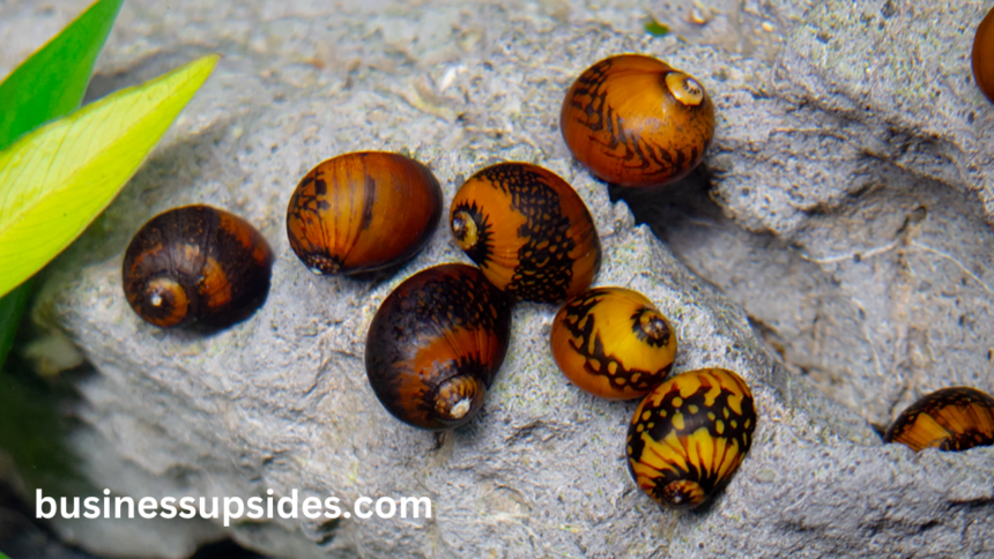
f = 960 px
<question>Tell me how far it is between the orange snail shell at pixel <637, 121> and the small snail shell at pixel <438, 345>. Tell me briefly.</question>
<answer>Close to 1.5 inches.</answer>
<question>depth of the spot at <869, 140>
Tell me briefly.</question>
<answer>Close to 5.0 inches.</answer>
<question>Need depth of the small snail shell at pixel <438, 345> from the camera. Tell me briefly.</question>
<answer>4.4 inches from the camera.</answer>
<question>Is the spot at <815, 341> nearer to the point the photo was taken from than the orange snail shell at pixel <637, 121>? True or false?</question>
<answer>false</answer>
<question>what depth is the spot at <538, 284> at
Tell me briefly.</question>
<answer>Close to 4.6 inches.</answer>
